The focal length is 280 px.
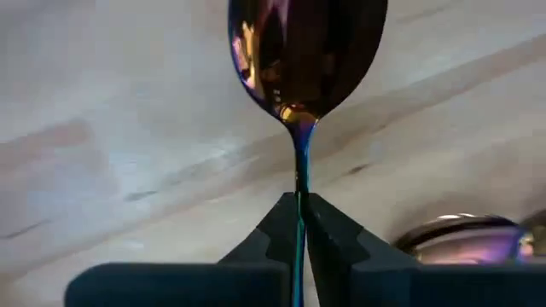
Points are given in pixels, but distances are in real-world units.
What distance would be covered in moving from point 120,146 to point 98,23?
5.8 centimetres

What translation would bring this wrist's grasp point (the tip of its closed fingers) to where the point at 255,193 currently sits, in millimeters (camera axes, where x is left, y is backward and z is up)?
(21, -44, -2)

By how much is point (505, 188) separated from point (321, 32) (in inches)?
5.86

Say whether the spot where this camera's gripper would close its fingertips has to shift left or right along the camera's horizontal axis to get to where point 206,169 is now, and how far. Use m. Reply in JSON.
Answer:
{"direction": "left", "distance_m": 0.046}

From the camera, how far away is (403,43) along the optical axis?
13.3 cm

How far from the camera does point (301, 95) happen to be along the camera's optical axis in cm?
9.9

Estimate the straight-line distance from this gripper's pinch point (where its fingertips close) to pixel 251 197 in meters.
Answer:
0.05

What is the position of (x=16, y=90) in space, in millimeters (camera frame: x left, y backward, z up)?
(123, -130, 31)

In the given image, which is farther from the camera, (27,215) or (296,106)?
(27,215)

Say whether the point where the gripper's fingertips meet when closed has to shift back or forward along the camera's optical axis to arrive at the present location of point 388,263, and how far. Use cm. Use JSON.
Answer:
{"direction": "back", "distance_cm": 5.4}

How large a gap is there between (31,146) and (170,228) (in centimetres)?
8.1

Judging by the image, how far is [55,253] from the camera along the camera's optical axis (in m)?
0.16

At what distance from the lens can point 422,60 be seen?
5.33 inches

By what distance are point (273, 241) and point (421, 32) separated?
0.12 m

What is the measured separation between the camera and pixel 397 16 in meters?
0.13

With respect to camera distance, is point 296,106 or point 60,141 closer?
point 296,106

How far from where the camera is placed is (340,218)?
0.261 ft

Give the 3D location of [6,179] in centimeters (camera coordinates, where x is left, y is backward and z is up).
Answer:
(14.0, -14.3, -1.2)

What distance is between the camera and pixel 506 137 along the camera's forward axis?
15.0 centimetres

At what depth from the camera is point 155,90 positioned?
13.4 centimetres

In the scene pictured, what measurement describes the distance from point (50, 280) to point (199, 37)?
0.549 ft

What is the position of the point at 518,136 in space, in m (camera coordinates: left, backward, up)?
(-0.134, -0.150, 0.011)

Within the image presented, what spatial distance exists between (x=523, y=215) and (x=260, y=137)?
0.17m

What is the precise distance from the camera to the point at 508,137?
0.492 feet
